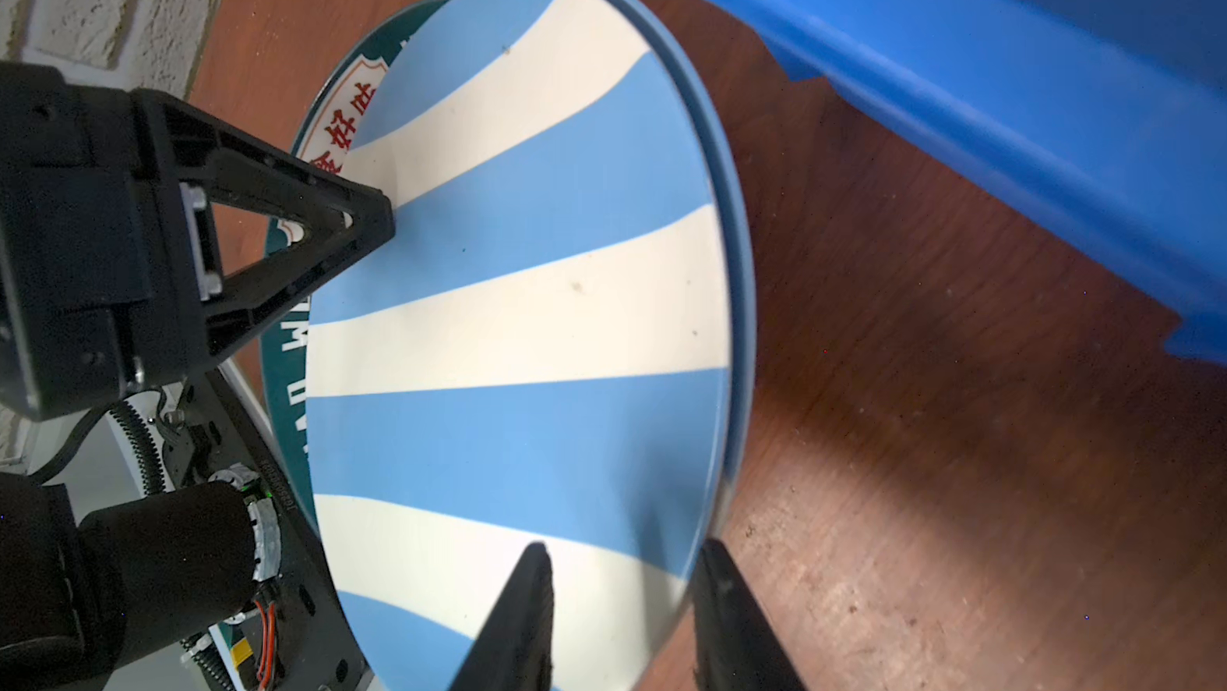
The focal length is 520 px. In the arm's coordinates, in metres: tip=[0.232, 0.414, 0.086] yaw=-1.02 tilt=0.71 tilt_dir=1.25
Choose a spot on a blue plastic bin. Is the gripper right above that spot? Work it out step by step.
Blue plastic bin: at (1101, 1)
Spot straight below the gripper: (648, 542)
Offset right in the picture: about 0.088 m
Offset up in the picture: about 0.109 m
Picture right, in the arm's axes = (cos(yaw), sin(yaw)) = (cos(-1.02), sin(-1.02)) = (0.523, -0.852)
Picture up, in the arm's axes = (-sin(yaw), cos(yaw)) = (0.852, 0.523)
Move = offset right * picture right + offset up * picture up = 0.088 * (0.523, -0.852) + 0.109 * (0.852, 0.523) = (0.139, -0.018) m
Goal = tip + move = (0.232, 0.414) + (0.139, -0.018) = (0.371, 0.396) m
Distance to move = sqrt(0.139^2 + (-0.018)^2) = 0.140 m
Lined up (within 0.02 m)? 0.140 >= 0.02, so no
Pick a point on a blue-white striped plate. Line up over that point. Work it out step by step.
Blue-white striped plate: at (530, 359)
Spot straight below the gripper: (648, 542)
Offset right in the picture: about -0.039 m
Offset up in the picture: about 0.032 m
Picture right, in the arm's axes = (cos(yaw), sin(yaw)) = (cos(-1.02), sin(-1.02)) = (0.523, -0.852)
Picture up, in the arm's axes = (-sin(yaw), cos(yaw)) = (0.852, 0.523)
Move = offset right * picture right + offset up * picture up = -0.039 * (0.523, -0.852) + 0.032 * (0.852, 0.523) = (0.007, 0.050) m
Goal = tip + move = (0.232, 0.414) + (0.007, 0.050) = (0.239, 0.464) m
Distance to move = sqrt(0.007^2 + 0.050^2) = 0.050 m
Lined up to begin with (within 0.02 m)? 0.050 >= 0.02, so no
